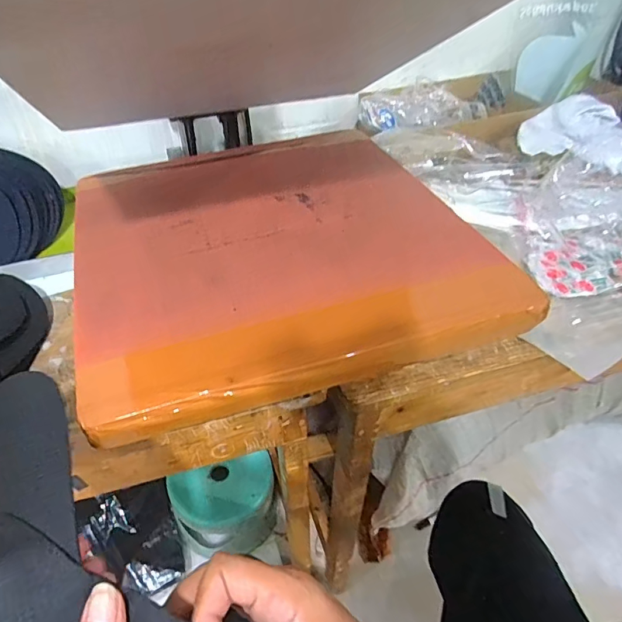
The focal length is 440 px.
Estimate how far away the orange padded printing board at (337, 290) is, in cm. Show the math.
Endpoints: (78, 419), (544, 292)
Physical size ~ 49.7 cm
Size in the image = sqrt((544 - 78)**2 + (419 - 292)**2) = 483 px
Distance = focal length * physical size / size in the image = 440 * 49.7 / 483 = 45.3 cm
